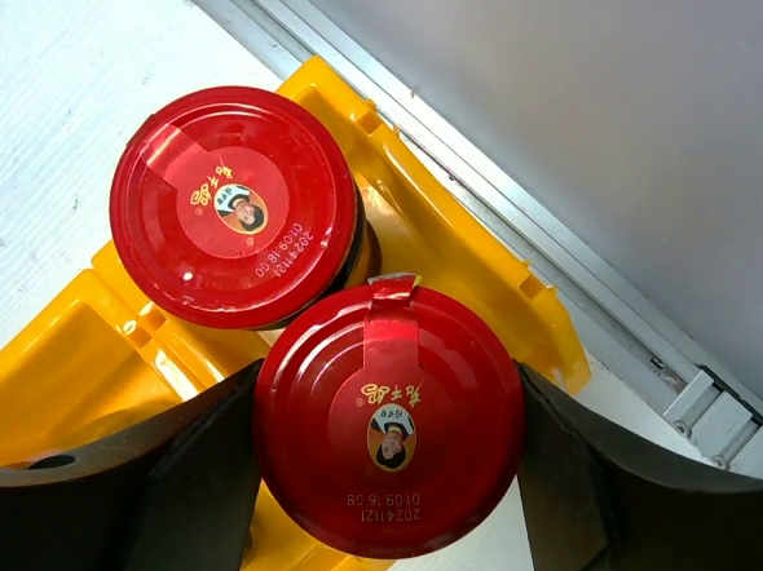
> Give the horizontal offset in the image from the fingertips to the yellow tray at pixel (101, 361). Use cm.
left 13.9 cm
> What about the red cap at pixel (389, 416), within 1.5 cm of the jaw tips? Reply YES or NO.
NO
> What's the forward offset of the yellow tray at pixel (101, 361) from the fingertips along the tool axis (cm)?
around 4.9 cm
